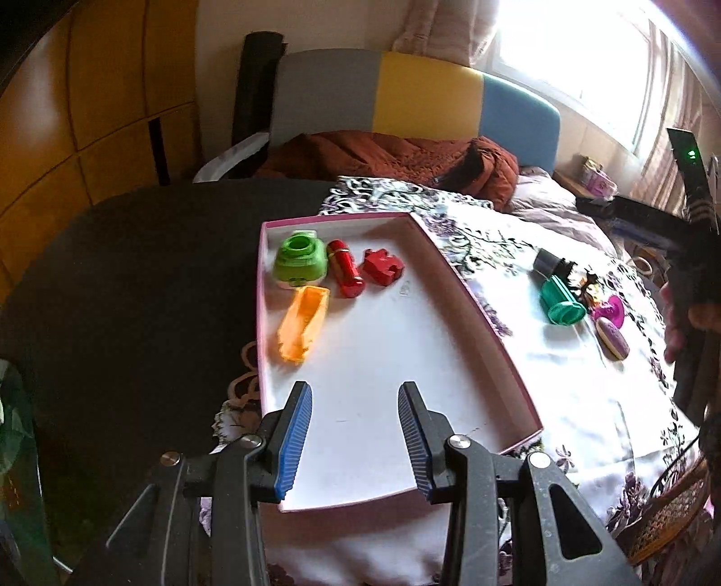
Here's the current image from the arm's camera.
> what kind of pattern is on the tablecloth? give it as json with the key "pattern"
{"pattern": "floral"}
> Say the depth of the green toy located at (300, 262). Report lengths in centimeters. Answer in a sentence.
That's 24.1 cm.
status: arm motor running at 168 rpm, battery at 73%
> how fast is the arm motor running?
168 rpm
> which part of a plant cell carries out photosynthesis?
the chloroplast
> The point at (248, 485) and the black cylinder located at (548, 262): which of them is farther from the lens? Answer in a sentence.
The black cylinder located at (548, 262) is further away.
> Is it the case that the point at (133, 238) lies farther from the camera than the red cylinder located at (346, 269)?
Yes
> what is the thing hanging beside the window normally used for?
blocking light and giving privacy
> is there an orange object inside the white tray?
yes, there's an orange piece in the tray.
